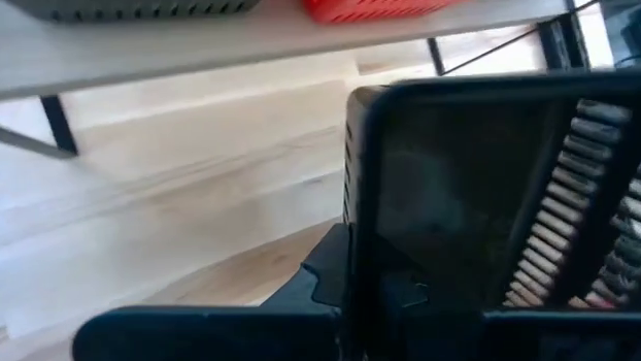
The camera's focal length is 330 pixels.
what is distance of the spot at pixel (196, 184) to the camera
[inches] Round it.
11 in
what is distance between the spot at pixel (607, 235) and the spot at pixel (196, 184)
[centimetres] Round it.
28 cm
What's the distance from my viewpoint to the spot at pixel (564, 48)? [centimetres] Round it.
50 cm
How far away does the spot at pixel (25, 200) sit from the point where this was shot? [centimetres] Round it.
24 cm
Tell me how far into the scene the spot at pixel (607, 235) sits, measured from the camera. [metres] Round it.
0.14 m
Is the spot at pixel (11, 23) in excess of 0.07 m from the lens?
yes
